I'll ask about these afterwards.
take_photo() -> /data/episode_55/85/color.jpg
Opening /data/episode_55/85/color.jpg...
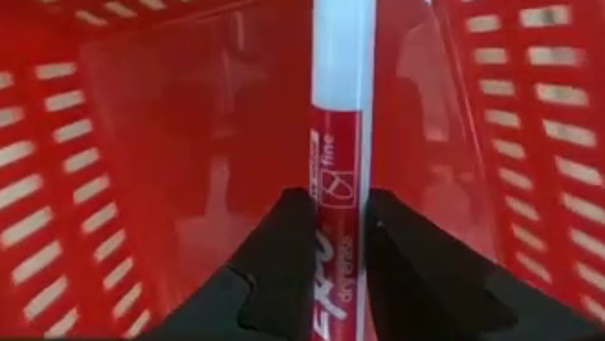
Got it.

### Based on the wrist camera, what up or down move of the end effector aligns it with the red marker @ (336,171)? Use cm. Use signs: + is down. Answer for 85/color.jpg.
-1.2

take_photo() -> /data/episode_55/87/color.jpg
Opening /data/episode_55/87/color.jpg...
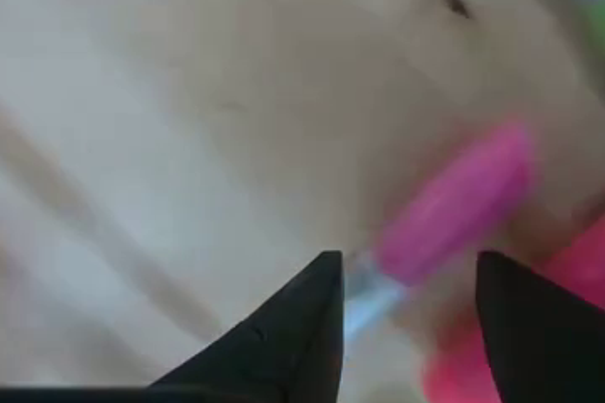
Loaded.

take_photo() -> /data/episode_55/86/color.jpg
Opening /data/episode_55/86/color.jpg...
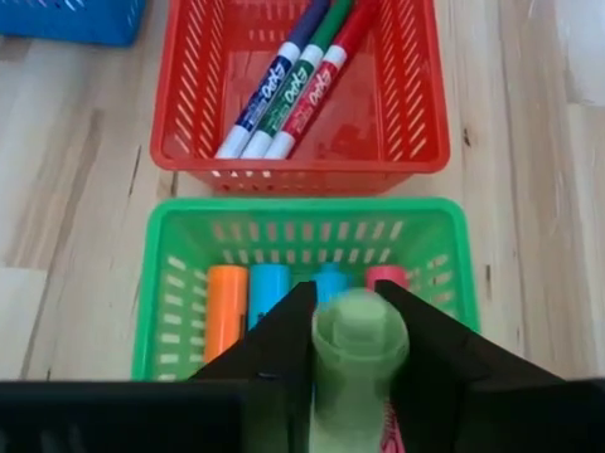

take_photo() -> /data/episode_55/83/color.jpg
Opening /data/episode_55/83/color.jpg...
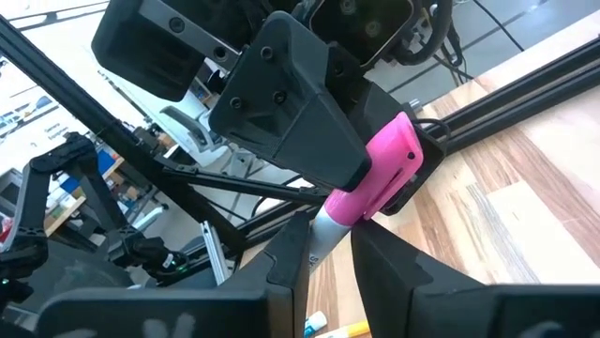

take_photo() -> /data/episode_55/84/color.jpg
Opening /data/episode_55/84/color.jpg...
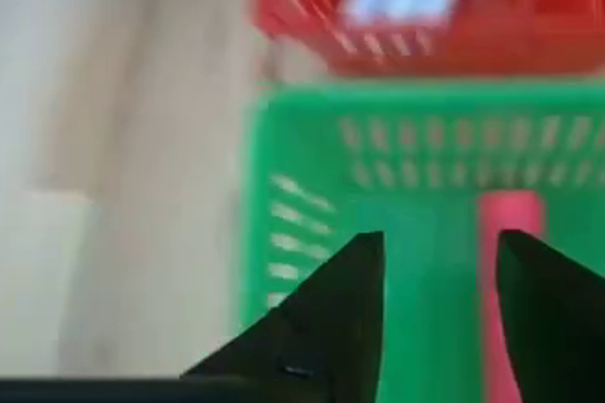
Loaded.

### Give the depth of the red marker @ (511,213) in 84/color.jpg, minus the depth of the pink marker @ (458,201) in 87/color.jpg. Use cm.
6.5

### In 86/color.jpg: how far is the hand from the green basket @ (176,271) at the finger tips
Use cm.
7.7

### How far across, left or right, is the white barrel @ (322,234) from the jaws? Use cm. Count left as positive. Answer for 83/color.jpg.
+0.3

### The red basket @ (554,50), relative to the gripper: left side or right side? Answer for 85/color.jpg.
right

